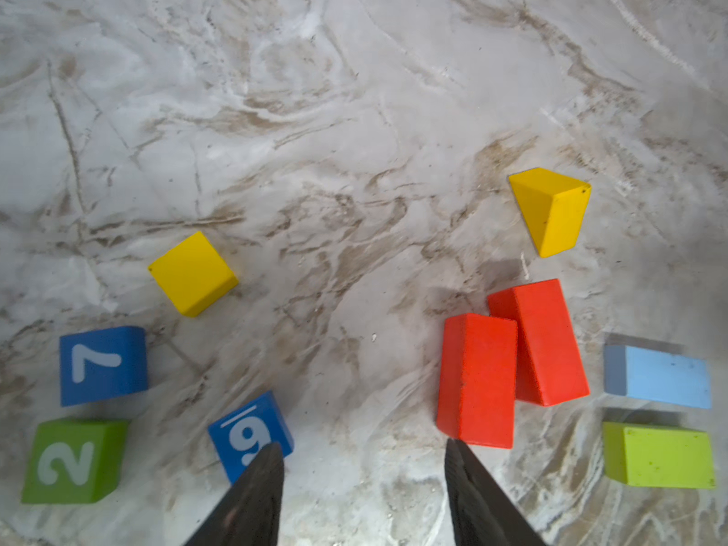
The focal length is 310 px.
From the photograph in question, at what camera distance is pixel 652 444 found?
0.174 m

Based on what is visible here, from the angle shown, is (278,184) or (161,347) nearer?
(161,347)

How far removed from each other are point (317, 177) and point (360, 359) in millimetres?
107

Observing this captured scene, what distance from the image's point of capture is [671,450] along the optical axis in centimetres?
17.5

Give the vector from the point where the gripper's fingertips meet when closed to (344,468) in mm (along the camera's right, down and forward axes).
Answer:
(-11, 43, 68)

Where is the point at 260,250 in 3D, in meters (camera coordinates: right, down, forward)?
(-0.060, -0.012, 0.180)

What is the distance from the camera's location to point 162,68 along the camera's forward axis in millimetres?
196

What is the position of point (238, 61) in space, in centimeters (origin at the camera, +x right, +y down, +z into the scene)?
(-8.1, -12.6, 20.5)

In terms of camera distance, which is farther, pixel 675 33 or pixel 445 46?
pixel 675 33

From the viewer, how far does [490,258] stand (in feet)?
0.660

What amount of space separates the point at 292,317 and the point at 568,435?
0.590ft

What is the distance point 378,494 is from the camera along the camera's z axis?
0.524 ft

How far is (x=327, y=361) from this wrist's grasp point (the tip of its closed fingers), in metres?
0.083

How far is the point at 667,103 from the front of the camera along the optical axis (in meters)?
0.258

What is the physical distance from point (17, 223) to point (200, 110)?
0.110 m

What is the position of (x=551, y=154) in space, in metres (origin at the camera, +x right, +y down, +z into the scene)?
(0.137, -0.081, 0.228)

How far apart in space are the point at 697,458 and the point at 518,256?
151 mm

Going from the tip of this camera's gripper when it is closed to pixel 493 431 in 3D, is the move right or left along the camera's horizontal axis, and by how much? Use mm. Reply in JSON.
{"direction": "right", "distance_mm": 63}

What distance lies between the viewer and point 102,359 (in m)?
0.142

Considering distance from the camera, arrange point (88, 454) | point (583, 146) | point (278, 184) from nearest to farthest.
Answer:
point (88, 454) < point (278, 184) < point (583, 146)

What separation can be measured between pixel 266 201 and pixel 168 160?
59mm

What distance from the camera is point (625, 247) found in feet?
0.722

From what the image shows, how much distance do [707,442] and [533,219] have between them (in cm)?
16.2

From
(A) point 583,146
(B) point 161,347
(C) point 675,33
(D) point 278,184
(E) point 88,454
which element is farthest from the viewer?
(C) point 675,33

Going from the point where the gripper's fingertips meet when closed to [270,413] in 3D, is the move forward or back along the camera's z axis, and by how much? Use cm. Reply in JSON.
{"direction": "forward", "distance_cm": 5.6}

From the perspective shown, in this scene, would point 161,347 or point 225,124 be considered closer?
point 161,347

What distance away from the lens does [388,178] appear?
0.666 ft
